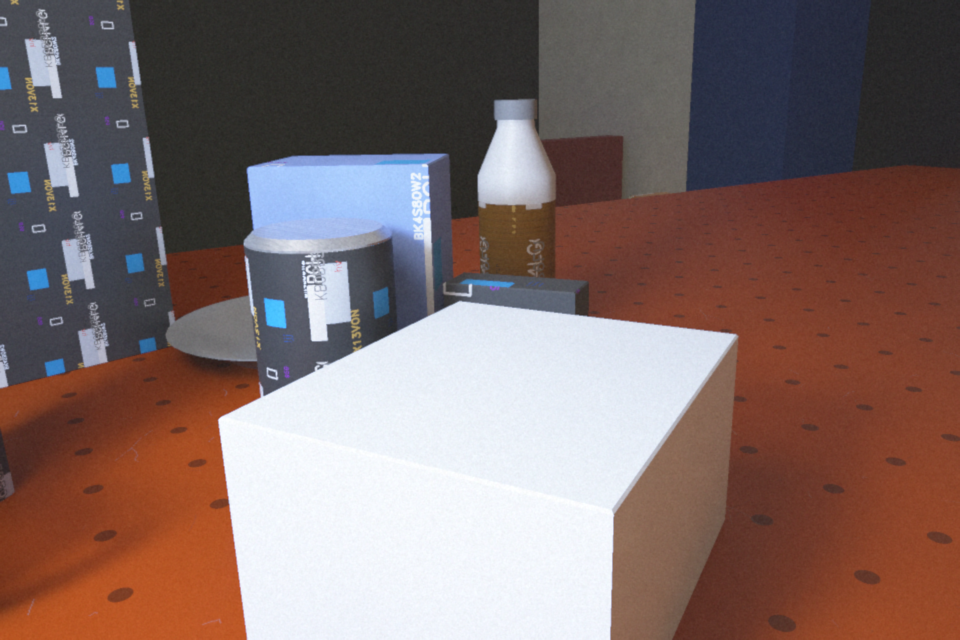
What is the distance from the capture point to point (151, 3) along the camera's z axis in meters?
2.697

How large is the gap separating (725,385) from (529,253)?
0.884ft

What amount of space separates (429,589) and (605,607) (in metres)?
0.053

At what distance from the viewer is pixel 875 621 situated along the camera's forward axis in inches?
10.57

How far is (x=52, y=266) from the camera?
51.5 cm

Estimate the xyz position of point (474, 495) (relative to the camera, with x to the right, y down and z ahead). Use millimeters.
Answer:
(-1, 46, 201)

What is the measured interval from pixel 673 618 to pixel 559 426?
86 millimetres

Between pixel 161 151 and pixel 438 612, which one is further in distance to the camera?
pixel 161 151

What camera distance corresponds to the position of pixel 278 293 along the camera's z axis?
32.8cm

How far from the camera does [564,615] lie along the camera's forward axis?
19.7cm

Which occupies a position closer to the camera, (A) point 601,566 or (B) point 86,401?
(A) point 601,566

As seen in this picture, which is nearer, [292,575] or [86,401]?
[292,575]

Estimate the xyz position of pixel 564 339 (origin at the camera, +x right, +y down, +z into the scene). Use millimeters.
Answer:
(34, 8, 308)

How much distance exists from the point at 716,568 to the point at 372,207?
0.226 m

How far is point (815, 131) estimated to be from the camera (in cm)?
193.6

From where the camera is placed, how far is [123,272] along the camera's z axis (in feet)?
1.799

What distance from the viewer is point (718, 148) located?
206.5 centimetres
